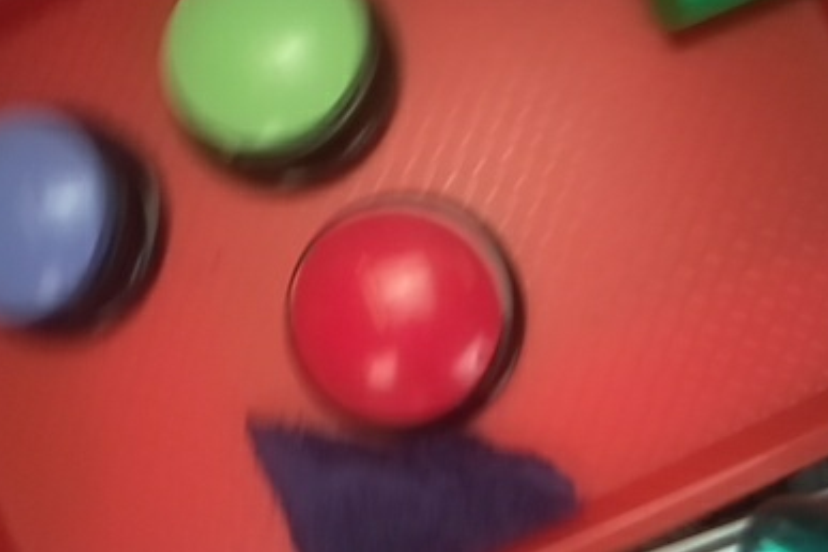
**Question:** The red button at pixel <396, 313>: how wide? A rough figure will do. Say it as you would aloud.
**Answer:** eighty millimetres

**Question:** How far is the dark blue cloth at pixel <403, 506> from the green button at pixel <268, 46>? A rough figure will do. Say it as you would aloud.
**Answer:** one hundred sixty-eight millimetres

**Question:** Tell me how far into the scene the blue-lavender button at pixel <28, 219> sits, measured from the camera. A rough figure will do. Say it as you would aloud.
**Answer:** two hundred forty-eight millimetres

**Question:** How much distance separates the camera from the red tray at pixel <771, 264>? A rough figure will do. Say it as you would aloud.
**Answer:** two hundred sixty-three millimetres

